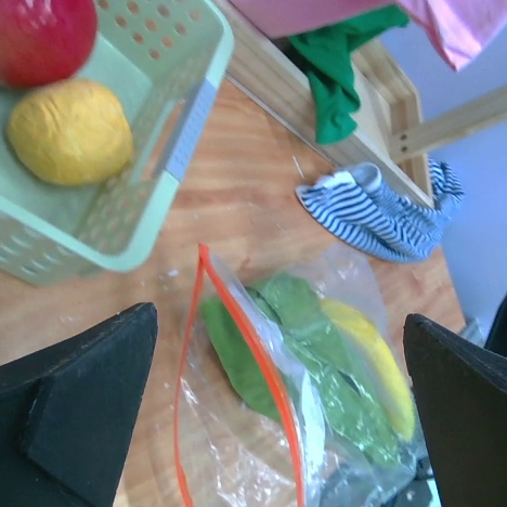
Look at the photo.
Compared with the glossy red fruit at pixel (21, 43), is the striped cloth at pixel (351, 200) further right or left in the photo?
Right

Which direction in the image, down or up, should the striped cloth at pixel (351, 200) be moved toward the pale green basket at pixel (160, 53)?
Up

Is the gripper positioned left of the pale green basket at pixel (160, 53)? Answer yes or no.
No

